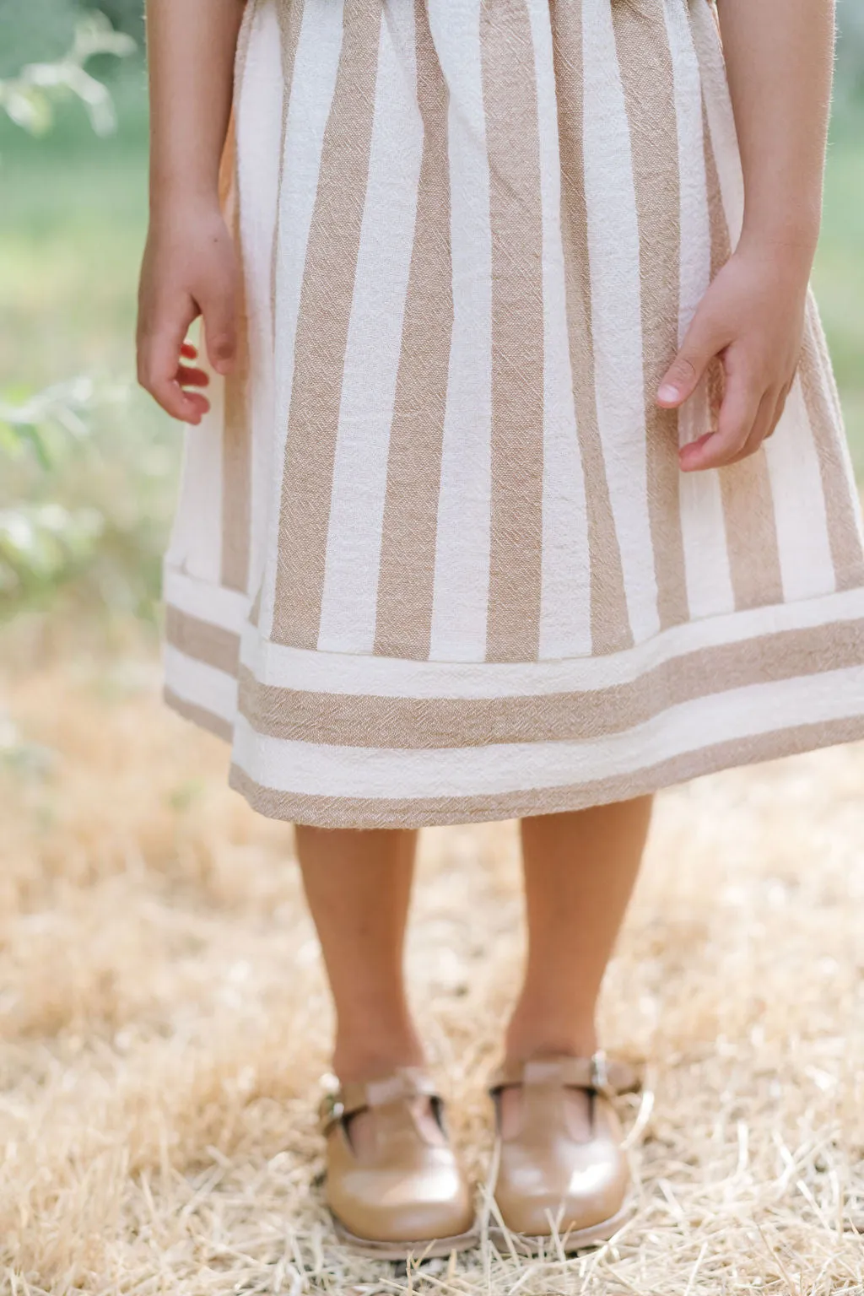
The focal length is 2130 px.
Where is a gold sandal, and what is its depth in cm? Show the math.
Position in the image: (559, 1158)
Edges: (547, 1242), (570, 1058)
Apparent span = sqrt((570 - 547)^2 + (1242 - 1058)^2) = 185 px
Physical span ≈ 8.5 cm
Depth = focal length * physical span / apparent span = 2130 * 8.5 / 185 = 97.9 cm
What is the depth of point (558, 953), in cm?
99.5
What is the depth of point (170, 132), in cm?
91.2
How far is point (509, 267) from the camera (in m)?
0.842
